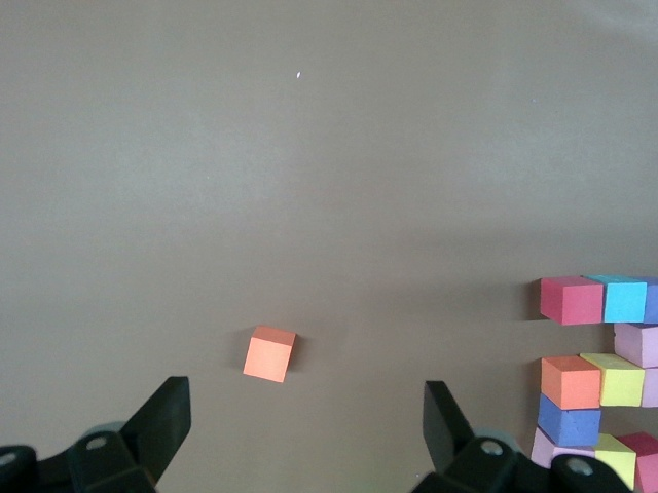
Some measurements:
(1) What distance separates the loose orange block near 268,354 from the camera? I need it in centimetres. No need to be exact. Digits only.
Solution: 59
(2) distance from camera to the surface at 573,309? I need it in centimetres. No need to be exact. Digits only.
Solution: 58
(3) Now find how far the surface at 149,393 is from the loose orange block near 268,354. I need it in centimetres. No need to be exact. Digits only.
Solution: 24
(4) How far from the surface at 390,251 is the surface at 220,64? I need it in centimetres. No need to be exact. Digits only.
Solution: 38
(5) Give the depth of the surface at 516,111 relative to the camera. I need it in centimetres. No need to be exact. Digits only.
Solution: 60
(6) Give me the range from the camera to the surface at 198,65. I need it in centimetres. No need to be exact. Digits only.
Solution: 59
